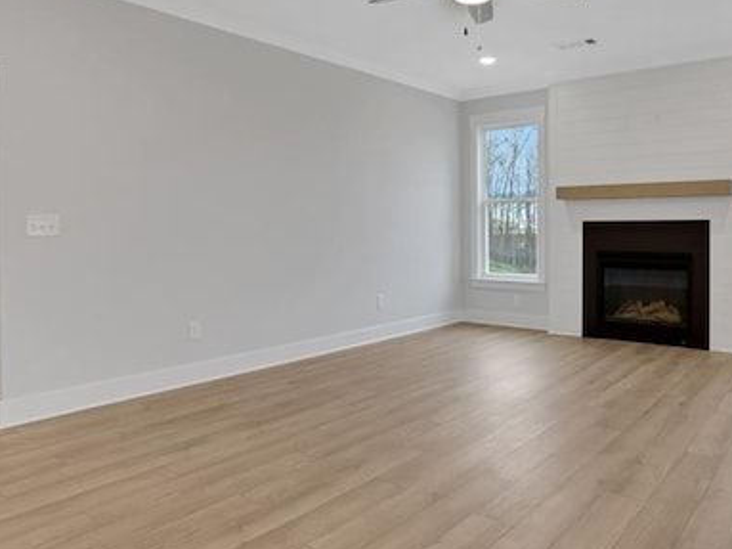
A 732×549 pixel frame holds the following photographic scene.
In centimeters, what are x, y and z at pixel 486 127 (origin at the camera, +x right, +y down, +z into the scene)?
(149, -181, 680)

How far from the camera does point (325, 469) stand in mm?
2891

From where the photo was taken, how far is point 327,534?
2.29 metres

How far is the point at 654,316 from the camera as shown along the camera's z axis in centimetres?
550

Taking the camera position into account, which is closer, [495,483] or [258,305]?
[495,483]

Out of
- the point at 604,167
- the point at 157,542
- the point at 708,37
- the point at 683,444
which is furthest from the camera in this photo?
the point at 604,167

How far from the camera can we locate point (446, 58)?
549 cm

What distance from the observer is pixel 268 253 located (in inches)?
199

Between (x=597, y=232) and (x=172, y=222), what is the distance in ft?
13.3

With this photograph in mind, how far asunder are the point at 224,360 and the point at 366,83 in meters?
2.96

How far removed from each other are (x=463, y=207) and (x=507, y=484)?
480 cm

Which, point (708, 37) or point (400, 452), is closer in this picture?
point (400, 452)

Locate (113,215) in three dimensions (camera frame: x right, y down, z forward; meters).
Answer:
(-1.66, -0.42, 4.15)

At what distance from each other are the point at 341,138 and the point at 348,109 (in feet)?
1.01

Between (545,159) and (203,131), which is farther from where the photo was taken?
(545,159)

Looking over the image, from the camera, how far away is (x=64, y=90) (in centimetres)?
389

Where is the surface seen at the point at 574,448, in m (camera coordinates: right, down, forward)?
(1.09, 0.90, 2.93)

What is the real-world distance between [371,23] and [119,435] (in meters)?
3.41

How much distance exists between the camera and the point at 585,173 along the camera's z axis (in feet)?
19.0

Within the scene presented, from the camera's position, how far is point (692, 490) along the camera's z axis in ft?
7.85

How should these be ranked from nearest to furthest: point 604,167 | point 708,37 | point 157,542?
point 157,542 < point 708,37 < point 604,167

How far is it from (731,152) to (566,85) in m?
1.84

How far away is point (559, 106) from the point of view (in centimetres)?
594
